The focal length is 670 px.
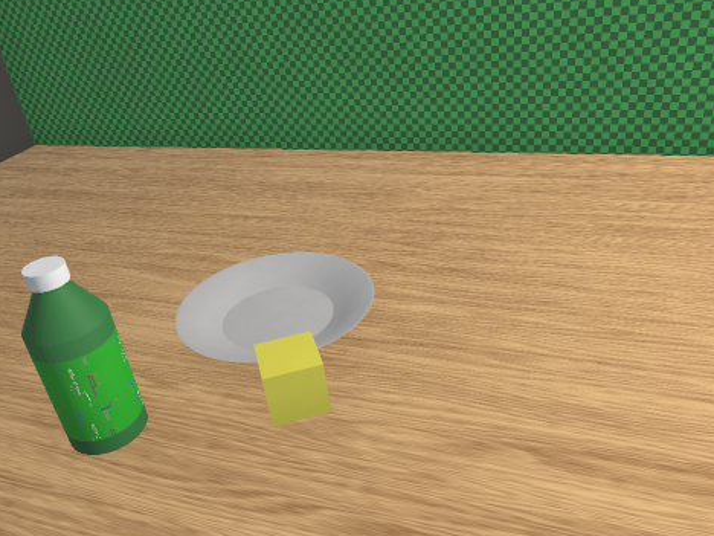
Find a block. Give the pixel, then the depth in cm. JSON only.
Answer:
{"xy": [293, 377], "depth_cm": 51.4}

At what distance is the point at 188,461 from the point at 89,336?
0.398 feet

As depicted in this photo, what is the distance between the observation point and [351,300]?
2.165ft

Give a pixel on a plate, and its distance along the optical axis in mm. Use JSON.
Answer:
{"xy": [273, 304], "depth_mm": 684}

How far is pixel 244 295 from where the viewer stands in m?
0.704

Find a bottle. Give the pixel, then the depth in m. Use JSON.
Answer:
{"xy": [81, 361], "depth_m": 0.483}

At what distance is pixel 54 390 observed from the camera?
49.4 cm

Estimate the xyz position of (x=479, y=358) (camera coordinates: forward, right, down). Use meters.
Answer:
(0.578, 0.106, 0.078)

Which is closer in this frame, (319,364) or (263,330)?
(319,364)

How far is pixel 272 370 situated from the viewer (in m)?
0.516

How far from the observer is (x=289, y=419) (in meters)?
0.532

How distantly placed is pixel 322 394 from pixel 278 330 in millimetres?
129

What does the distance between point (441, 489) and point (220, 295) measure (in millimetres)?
337

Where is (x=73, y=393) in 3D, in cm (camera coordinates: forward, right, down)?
(49.3, -21.2, 9.4)

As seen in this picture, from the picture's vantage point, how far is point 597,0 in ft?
2.774

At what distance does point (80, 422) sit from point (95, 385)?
36 mm

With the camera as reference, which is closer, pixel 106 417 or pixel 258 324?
pixel 106 417

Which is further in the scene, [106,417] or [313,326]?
[313,326]

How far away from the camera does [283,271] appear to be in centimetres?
72.6

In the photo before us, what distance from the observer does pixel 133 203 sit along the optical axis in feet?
3.214
